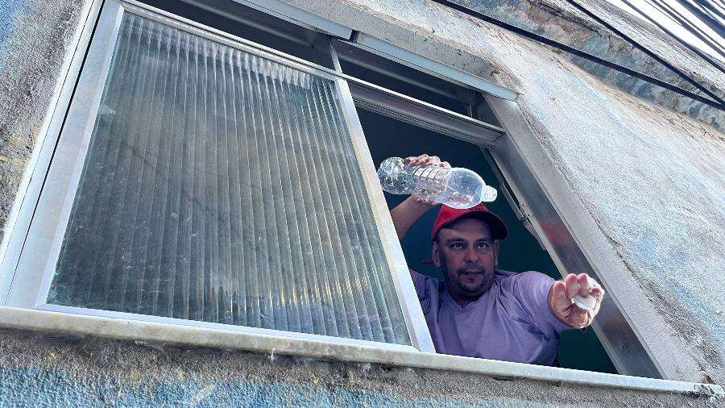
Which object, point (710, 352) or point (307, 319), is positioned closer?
point (307, 319)

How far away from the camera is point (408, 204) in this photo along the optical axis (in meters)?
2.99

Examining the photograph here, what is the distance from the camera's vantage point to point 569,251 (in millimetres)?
2154

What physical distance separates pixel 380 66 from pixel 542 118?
94 centimetres

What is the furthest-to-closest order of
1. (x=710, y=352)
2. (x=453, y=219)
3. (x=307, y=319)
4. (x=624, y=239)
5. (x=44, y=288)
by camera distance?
(x=453, y=219) → (x=624, y=239) → (x=710, y=352) → (x=307, y=319) → (x=44, y=288)

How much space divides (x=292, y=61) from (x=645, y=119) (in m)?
2.79

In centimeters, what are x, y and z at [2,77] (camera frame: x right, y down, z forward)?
(-86, -30, 122)

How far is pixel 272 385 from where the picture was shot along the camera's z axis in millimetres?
1002

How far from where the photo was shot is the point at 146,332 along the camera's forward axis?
930 mm

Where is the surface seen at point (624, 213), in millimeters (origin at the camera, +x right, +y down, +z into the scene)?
(1150, 41, 2248)

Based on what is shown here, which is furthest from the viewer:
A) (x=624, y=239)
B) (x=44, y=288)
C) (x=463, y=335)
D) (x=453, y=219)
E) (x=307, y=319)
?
(x=453, y=219)

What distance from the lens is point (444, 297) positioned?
9.67 ft

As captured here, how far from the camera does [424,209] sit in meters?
3.01

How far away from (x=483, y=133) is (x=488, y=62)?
19.2 inches

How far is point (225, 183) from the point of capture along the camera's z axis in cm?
144

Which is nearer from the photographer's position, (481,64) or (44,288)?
(44,288)

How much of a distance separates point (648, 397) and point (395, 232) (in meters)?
0.84

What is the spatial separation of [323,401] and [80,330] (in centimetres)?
47

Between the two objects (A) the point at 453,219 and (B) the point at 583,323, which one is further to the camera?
(A) the point at 453,219

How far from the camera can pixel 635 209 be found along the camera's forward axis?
2324mm

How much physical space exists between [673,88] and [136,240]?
3.43m

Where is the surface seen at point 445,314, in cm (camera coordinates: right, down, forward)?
(45, 59, 277)

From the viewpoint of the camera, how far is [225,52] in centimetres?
195
